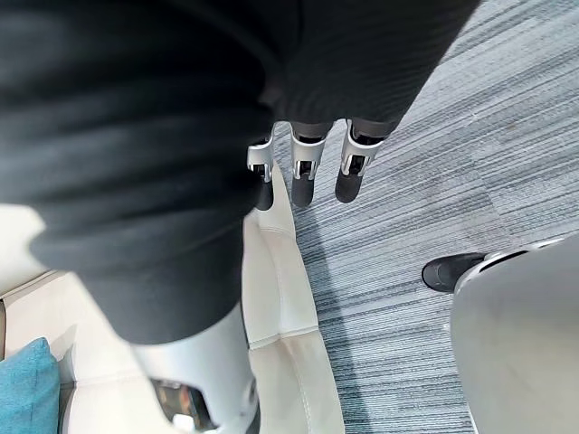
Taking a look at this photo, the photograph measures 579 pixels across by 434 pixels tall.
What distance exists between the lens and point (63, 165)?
4.4 centimetres

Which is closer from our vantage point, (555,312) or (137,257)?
(137,257)

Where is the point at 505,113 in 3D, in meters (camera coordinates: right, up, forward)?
(0.413, 0.214, 0.509)

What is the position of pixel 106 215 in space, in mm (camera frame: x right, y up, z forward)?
(-31, 2, 49)

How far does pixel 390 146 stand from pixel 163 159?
2.077ft

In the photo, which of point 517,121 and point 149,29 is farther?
point 517,121

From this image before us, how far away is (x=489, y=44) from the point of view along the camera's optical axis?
0.54 metres

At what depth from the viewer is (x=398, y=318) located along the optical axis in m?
0.56

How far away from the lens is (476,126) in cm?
52.9

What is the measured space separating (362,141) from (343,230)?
0.51m

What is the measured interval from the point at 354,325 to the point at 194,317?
588 millimetres

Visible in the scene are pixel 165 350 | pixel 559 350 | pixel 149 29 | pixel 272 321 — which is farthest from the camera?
pixel 272 321

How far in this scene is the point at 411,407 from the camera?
528 mm

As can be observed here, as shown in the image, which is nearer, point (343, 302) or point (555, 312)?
point (555, 312)

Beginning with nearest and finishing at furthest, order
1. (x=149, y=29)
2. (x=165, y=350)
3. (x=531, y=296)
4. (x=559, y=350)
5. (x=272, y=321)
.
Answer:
(x=149, y=29)
(x=165, y=350)
(x=559, y=350)
(x=531, y=296)
(x=272, y=321)

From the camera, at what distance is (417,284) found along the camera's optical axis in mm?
545

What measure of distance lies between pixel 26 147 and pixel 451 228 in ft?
1.99

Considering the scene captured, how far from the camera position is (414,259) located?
552 millimetres

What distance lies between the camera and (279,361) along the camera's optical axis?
0.43 meters

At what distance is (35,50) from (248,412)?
0.302 feet

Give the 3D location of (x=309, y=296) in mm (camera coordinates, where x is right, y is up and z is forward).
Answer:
(57, -146, 590)

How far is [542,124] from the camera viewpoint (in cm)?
48.0

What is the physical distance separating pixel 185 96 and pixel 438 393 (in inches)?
25.51
